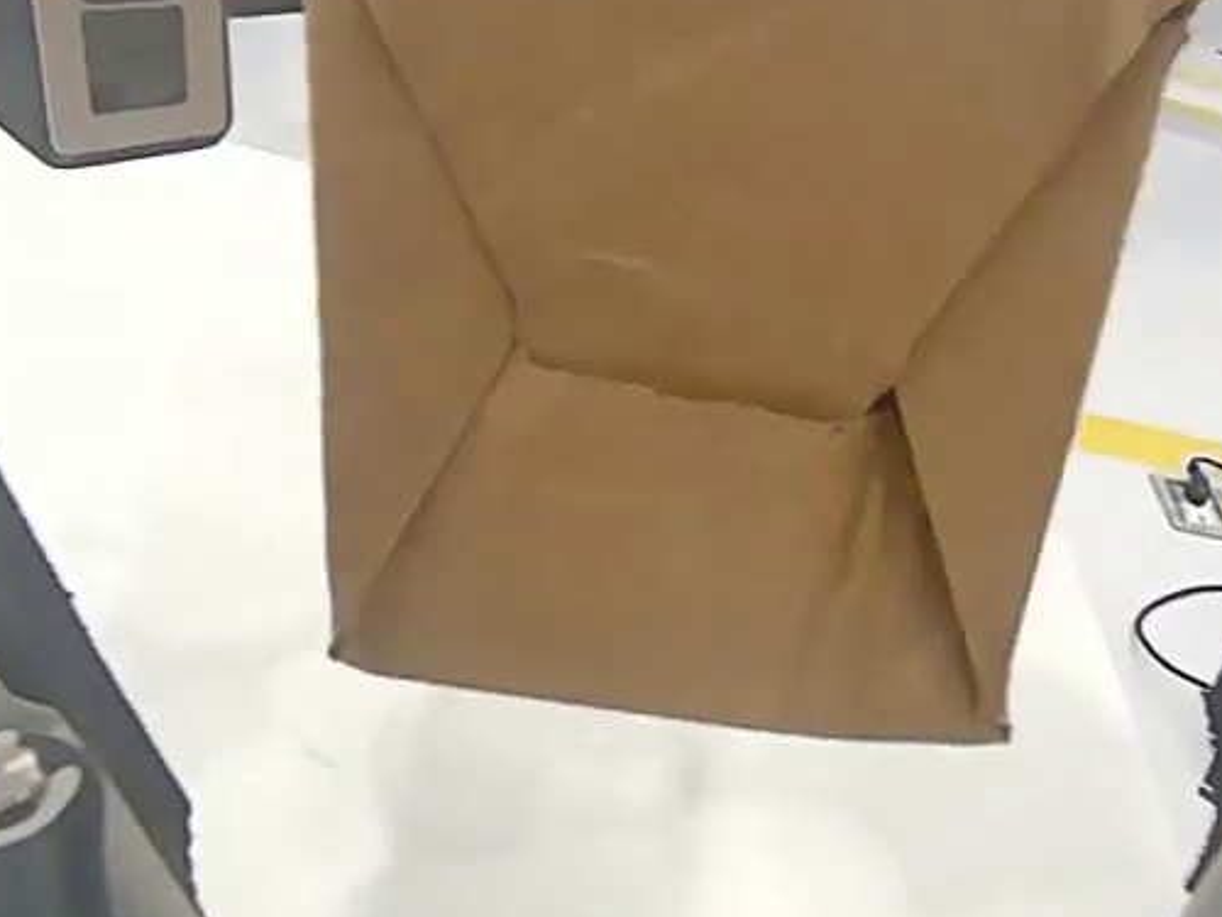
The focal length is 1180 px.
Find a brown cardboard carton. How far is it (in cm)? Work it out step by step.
Location: (722, 189)
Edge pixels: (318, 233), (1093, 338)
Apparent size = √((1093 − 318)² + (338 − 233)²) = 782 px
Physical size ≈ 7.4 cm
Depth = focal length × physical size ÷ apparent size = 1180 × 7.4 ÷ 782 = 11.2 cm
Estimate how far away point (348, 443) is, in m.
0.119
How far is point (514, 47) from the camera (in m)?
0.101
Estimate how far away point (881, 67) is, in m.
0.099
